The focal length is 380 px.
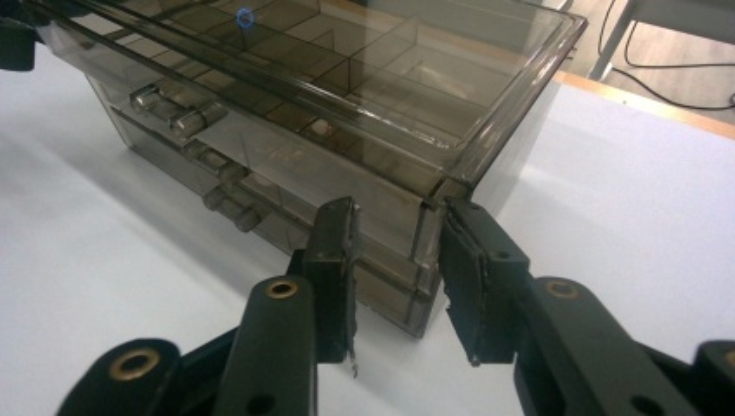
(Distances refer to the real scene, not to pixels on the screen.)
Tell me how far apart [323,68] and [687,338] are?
25.3 cm

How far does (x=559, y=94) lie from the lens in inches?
12.19

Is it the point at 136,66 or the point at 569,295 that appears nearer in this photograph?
the point at 569,295

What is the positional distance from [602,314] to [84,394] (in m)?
0.079

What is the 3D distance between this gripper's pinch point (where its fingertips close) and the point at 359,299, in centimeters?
8.2

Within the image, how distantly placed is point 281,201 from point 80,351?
0.115 m

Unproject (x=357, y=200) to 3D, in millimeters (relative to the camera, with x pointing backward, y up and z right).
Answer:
(-102, 2, -2)

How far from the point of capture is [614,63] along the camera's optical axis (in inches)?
64.46

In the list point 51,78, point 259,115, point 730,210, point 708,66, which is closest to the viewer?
point 259,115

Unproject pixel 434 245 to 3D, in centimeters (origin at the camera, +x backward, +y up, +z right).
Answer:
(-9.5, -1.0, 1.7)

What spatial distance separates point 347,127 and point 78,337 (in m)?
0.175

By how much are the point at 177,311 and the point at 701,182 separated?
0.324 metres

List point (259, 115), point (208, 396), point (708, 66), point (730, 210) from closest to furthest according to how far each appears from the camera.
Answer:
1. point (208, 396)
2. point (259, 115)
3. point (730, 210)
4. point (708, 66)

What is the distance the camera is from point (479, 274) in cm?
7.3

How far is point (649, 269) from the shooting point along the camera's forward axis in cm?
20.1

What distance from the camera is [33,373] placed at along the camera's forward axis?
166 mm

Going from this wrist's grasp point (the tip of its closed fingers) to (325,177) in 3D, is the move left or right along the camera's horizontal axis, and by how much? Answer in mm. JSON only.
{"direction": "left", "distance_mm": 21}

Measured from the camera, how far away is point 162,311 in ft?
0.607

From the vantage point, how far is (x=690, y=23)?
120.4cm

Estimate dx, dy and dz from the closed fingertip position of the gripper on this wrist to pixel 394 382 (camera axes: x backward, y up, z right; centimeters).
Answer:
(-5.1, -7.0, 0.3)

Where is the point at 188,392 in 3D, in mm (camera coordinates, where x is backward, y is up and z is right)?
(-61, -30, -29)

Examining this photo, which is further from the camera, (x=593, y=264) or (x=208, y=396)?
(x=593, y=264)

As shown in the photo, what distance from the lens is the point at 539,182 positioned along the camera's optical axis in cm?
24.2

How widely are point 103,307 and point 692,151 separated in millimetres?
380

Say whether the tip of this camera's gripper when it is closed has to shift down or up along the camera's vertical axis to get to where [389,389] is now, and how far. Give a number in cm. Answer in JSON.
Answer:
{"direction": "down", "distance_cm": 7.2}

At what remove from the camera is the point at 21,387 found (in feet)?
0.532

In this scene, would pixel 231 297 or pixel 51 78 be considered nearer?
pixel 231 297
